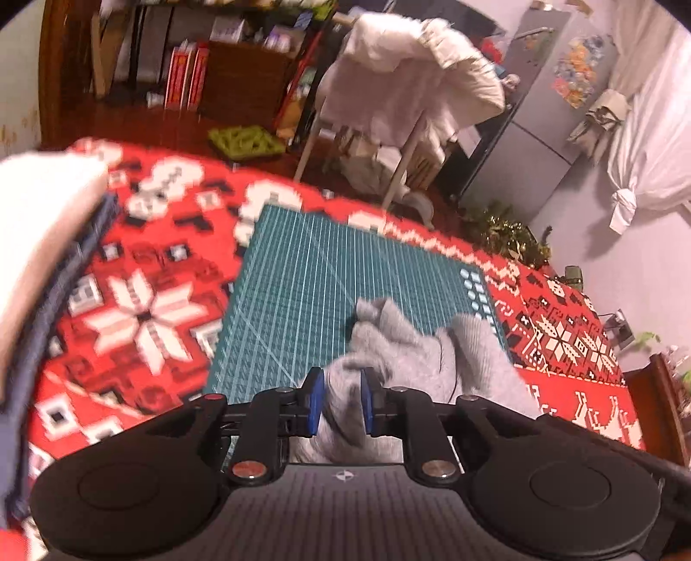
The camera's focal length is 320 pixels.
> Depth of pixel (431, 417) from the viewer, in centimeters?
8.5 centimeters.
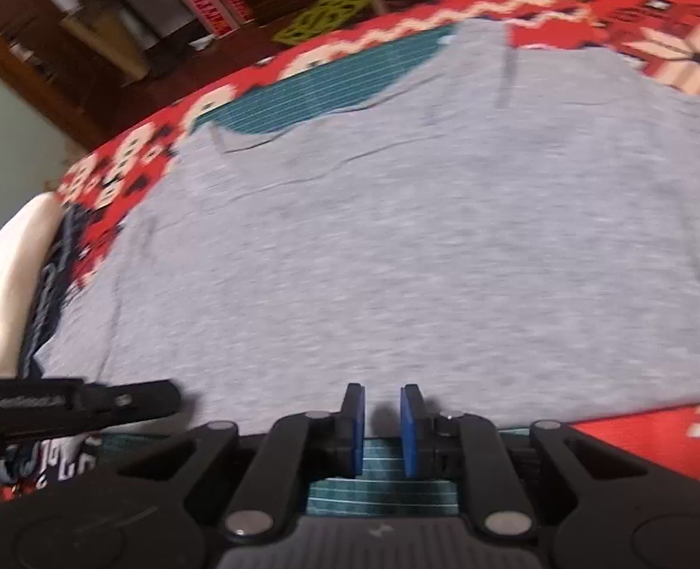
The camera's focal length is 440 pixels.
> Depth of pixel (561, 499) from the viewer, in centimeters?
6.1 centimeters.
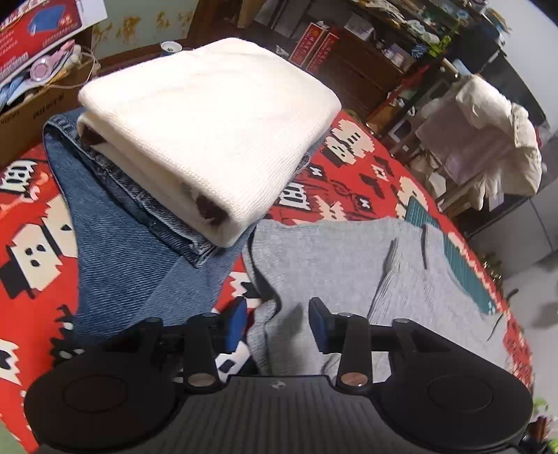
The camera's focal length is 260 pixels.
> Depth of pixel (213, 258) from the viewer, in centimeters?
15.5 centimeters.
